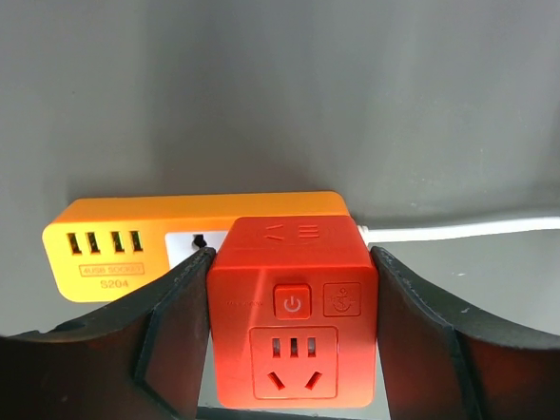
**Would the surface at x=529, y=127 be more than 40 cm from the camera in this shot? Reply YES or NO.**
NO.

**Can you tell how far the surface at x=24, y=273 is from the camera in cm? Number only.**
23.1

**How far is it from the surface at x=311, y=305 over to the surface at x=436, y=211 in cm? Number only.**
16.2

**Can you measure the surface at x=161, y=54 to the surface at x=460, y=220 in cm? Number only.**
19.5

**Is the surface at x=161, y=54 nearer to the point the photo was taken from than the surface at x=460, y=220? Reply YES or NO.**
YES.

